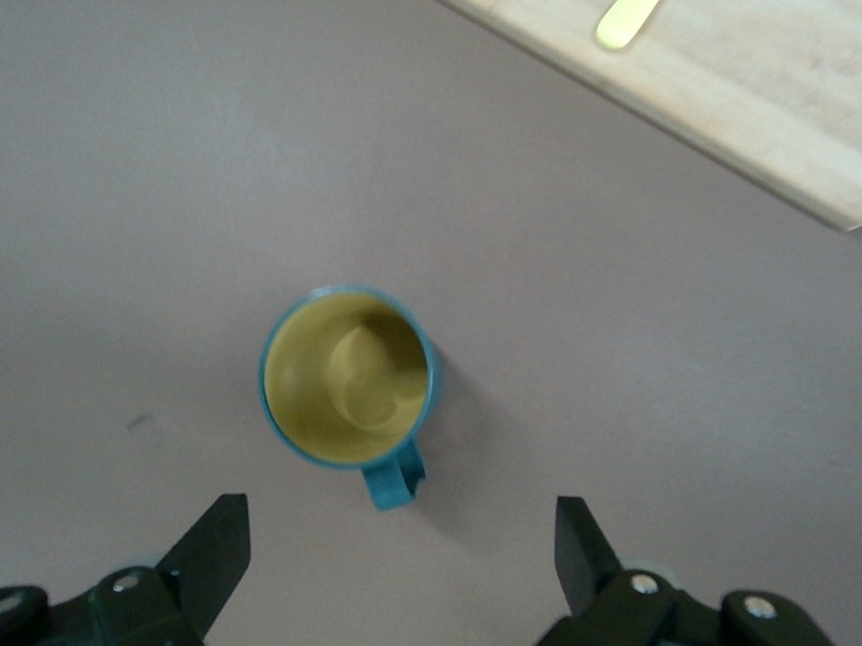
> Compute the lateral displacement of the cup seen at (350, 384) from the center of the fingertips.
4.4 centimetres to the left
> image from the wrist: is it up or down to get on the cup seen at (350, 384)
up
> What's the approach distance from the fingertips to the cup seen at (350, 384)?
roughly 17.0 centimetres
